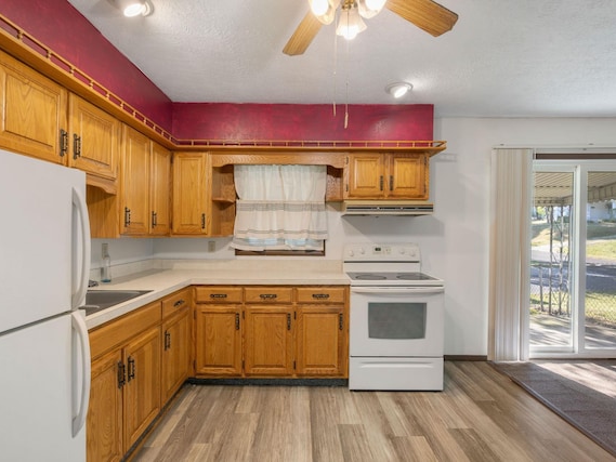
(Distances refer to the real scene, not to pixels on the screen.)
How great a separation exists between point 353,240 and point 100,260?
87.6 inches

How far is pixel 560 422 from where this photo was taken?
7.27 feet

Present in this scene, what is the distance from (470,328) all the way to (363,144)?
7.18 ft

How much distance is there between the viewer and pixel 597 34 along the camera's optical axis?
6.30 feet

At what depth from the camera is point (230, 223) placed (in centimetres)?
316

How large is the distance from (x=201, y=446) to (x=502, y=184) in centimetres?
341

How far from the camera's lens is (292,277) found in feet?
8.66

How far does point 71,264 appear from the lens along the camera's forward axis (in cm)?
106

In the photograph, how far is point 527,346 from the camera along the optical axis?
318 centimetres

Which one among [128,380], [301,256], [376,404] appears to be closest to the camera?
[128,380]

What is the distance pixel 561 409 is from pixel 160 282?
3125 mm

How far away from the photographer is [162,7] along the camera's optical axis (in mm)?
1675

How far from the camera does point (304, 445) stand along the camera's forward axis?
6.28ft

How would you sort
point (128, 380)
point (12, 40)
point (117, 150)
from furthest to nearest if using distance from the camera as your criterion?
point (117, 150) → point (128, 380) → point (12, 40)

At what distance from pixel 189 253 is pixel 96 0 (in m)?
2.10

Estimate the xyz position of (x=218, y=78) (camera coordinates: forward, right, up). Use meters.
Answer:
(2.45, -0.72, 1.22)

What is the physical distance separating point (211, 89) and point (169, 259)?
66.1 inches

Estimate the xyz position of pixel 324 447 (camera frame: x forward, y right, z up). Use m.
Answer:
(1.90, 0.10, -1.33)

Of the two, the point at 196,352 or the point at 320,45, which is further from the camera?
the point at 196,352

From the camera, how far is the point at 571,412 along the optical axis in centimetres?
230

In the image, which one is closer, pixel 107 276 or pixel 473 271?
pixel 107 276

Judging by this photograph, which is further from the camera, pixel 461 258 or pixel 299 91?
pixel 461 258

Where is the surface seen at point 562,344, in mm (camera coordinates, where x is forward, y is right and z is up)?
(3364, 2707, -1210)
